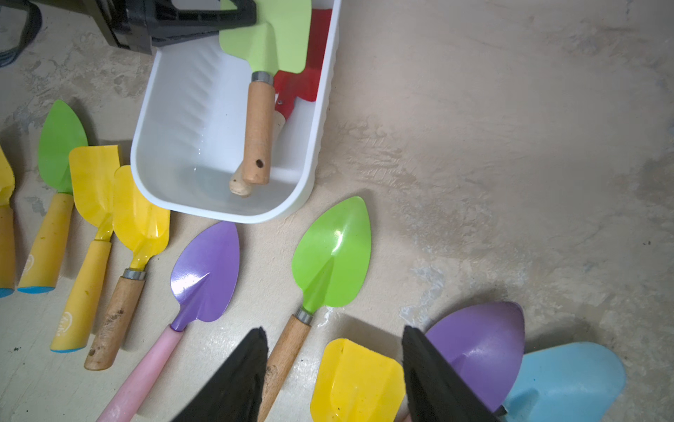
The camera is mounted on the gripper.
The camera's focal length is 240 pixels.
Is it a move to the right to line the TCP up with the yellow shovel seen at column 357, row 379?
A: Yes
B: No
A
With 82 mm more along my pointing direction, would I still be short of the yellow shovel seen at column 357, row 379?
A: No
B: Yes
A
